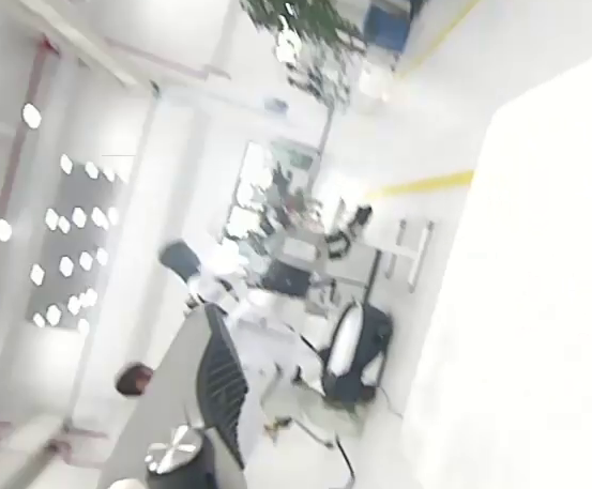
more distant of pixel (125, 174) / pixel (183, 249):
Pixel (125, 174)
Euclidean pixel (125, 174)–pixel (230, 69):
191 cm
line length pixel (67, 2) to pixel (191, 117):
156 cm
distance from camera to pixel (191, 117):
702 cm
measured depth of pixel (45, 383):
736 cm
pixel (290, 168) range from camera:
688 cm
depth reading for pixel (67, 2):
643 cm
pixel (230, 69) observed depth:
683 cm
